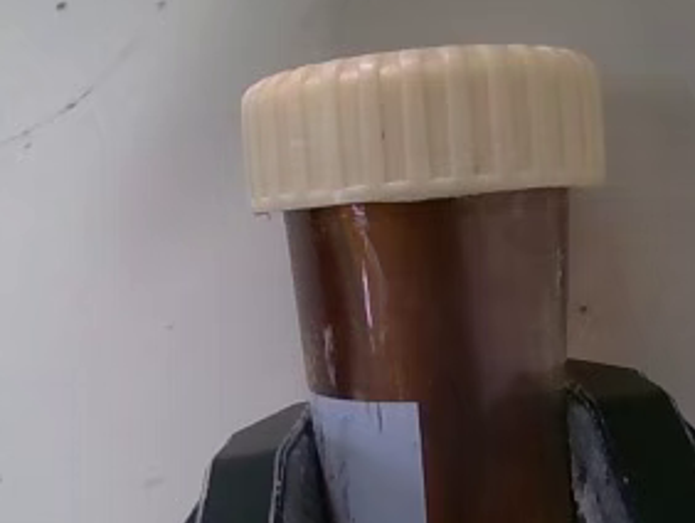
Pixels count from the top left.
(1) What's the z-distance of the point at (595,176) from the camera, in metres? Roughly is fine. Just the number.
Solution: 0.09
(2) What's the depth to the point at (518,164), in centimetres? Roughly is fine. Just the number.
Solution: 8
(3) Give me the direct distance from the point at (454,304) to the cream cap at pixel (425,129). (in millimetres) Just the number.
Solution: 15
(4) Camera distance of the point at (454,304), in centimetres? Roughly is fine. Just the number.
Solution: 8
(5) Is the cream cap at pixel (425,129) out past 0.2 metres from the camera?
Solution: no
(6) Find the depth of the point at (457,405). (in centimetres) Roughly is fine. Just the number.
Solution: 8
